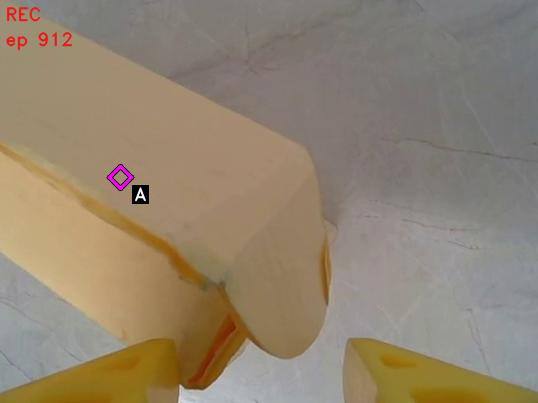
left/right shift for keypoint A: Left by 24 millimetres.
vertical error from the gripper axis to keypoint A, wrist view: Up by 40 millimetres.
